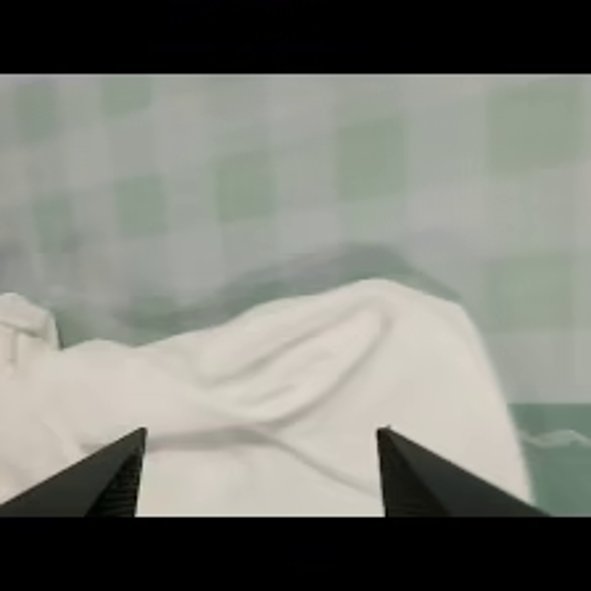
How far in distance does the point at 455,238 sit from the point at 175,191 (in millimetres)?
176

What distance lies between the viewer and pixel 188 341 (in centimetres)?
40.0

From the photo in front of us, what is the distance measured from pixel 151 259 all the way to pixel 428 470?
286 mm

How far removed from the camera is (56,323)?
46.0 cm

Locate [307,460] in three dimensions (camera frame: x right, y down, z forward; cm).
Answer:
(3.2, 8.4, 38.2)

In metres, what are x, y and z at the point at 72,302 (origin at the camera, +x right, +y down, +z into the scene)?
(-0.136, -0.019, 0.448)

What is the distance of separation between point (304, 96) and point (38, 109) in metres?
0.202

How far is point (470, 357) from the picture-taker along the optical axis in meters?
0.322

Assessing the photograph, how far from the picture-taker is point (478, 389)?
32.3 cm

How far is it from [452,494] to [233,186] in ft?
0.860

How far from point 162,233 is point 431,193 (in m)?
0.174

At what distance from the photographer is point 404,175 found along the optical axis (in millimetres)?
318

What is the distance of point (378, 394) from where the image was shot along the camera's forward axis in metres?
0.350

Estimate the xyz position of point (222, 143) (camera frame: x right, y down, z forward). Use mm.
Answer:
(-20, -111, 363)

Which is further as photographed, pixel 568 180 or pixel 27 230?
pixel 27 230

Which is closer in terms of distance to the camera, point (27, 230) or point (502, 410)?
point (502, 410)

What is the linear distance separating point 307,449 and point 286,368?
54mm

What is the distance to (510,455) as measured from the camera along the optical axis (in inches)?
12.63

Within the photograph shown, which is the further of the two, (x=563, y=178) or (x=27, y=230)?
(x=27, y=230)

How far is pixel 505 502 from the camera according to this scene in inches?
5.48

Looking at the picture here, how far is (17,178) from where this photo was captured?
447 mm
